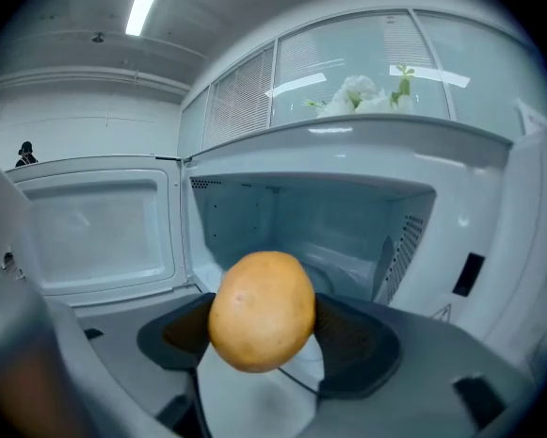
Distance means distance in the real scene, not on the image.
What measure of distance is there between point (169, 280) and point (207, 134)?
5.868 ft

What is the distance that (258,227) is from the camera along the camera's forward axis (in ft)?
1.295

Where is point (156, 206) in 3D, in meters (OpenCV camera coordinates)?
(-0.190, -0.022, 0.190)

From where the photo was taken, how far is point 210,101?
142.1 centimetres

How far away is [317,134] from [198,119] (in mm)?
2318

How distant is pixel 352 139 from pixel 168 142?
3.083 meters

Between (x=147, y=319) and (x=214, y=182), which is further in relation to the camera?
(x=214, y=182)

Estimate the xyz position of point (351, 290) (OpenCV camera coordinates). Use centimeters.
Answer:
(15.0, 13.4, 23.6)

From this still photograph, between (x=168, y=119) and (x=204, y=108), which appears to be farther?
(x=168, y=119)

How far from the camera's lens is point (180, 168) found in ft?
0.657

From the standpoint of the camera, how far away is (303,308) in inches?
2.78

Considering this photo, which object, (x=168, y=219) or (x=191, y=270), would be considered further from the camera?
(x=191, y=270)

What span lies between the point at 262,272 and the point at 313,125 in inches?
3.69

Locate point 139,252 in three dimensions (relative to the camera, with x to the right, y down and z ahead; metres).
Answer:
(-0.229, 0.057, 0.182)

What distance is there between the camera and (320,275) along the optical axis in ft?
0.923

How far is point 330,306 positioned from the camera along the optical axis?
6.6 centimetres

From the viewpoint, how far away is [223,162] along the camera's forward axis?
0.143 metres

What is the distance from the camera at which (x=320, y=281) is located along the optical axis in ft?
0.855

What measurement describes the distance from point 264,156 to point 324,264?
12.14 inches

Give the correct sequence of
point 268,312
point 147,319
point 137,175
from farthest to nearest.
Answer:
point 137,175 → point 268,312 → point 147,319

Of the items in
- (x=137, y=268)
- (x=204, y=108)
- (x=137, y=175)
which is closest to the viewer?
(x=137, y=175)

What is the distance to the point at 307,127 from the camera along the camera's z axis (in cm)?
8.1

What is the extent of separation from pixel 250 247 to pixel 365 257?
0.291m
